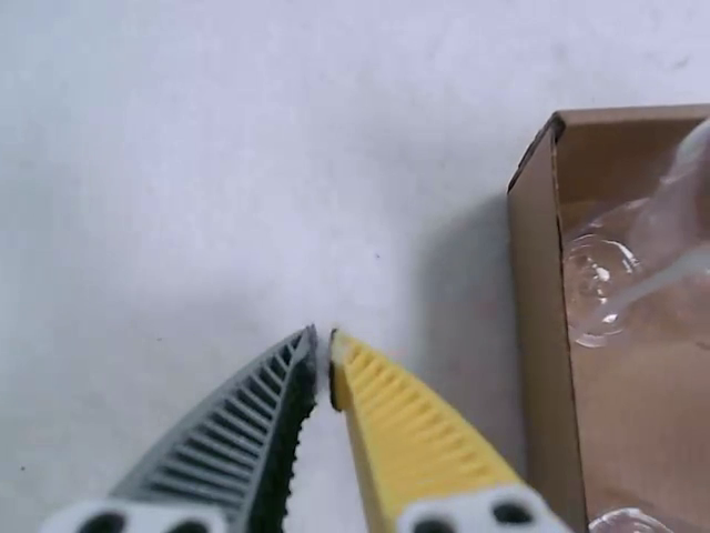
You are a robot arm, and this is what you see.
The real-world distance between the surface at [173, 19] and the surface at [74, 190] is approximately 0.079m.
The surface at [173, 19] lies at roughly 0.205m from the camera.
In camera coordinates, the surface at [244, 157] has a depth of 0.194m.
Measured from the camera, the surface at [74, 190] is 0.193m away.
